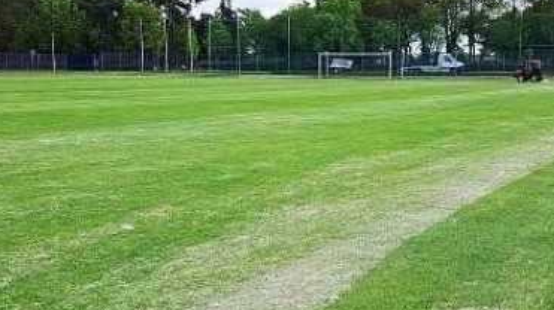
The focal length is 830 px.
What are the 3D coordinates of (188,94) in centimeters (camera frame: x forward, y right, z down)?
(3340, -344, -237)

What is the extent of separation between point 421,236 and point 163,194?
10.7ft

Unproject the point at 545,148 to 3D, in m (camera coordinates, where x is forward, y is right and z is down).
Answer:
(14.20, 4.68, -0.12)

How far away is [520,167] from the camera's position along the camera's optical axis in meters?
11.6

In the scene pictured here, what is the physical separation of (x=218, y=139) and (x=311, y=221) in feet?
24.5

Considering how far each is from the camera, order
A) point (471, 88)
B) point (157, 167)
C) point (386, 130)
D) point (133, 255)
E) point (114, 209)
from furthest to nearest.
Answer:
point (471, 88) → point (386, 130) → point (157, 167) → point (114, 209) → point (133, 255)

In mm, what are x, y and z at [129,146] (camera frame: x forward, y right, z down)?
(13891, -2405, -125)

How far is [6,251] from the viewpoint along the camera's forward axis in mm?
6624

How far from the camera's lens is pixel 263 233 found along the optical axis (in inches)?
290

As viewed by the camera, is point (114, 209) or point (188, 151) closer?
point (114, 209)

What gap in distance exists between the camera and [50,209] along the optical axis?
328 inches

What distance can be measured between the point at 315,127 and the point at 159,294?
12639 millimetres

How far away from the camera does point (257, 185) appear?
9.96 meters

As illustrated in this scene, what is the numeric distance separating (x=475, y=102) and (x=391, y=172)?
62.2 ft

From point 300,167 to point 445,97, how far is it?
22.4m

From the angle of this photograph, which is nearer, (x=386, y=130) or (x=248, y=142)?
(x=248, y=142)

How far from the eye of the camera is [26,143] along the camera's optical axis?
563 inches

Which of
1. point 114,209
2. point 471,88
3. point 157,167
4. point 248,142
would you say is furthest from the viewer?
point 471,88

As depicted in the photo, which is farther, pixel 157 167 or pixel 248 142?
pixel 248 142

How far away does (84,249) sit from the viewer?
21.9ft

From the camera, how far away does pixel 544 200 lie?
887 centimetres

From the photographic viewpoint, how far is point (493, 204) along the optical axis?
862 centimetres

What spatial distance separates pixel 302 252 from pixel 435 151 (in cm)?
756
